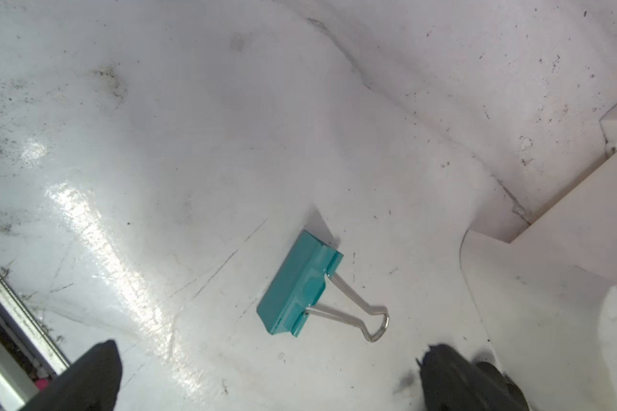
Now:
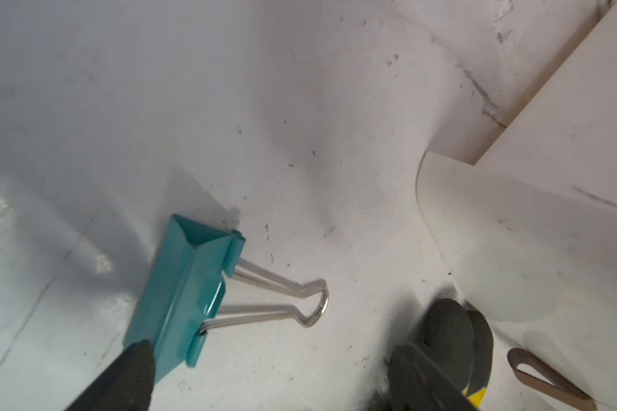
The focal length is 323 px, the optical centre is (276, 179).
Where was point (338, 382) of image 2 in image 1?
[387, 409]
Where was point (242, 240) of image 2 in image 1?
[341, 256]
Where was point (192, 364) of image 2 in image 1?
[294, 335]
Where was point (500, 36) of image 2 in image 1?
[523, 161]
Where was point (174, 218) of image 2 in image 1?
[305, 232]
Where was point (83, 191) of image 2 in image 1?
[265, 204]
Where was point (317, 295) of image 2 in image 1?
[380, 316]
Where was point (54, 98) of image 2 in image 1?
[267, 155]
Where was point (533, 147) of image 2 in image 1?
[549, 238]
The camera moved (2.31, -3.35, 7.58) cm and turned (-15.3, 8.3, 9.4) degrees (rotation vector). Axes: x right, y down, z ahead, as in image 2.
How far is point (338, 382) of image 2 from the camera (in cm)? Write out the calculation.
Same point in image 1: (387, 409)
Lens distortion: small, but non-square pixels can throw off triangulation
Depth: about 17.3 cm
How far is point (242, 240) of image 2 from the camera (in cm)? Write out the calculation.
Same point in image 1: (341, 256)
Lens distortion: small
Without the rotation = (341, 256) rotated by (15.3, -8.3, -9.4) degrees = (297, 161)
Parallax in y = 161 - 240 = -79 px
Pixels from centre = 161 - 179 = -18 px
Depth = (focal length * move down - pixels from centre * move ahead) / parallax = (323 * (-3.35) - (-18) * 7.58) / (-79) = (-1082.05 - (-136.44)) / (-79) = -945.61 / (-79) = 12.0 cm
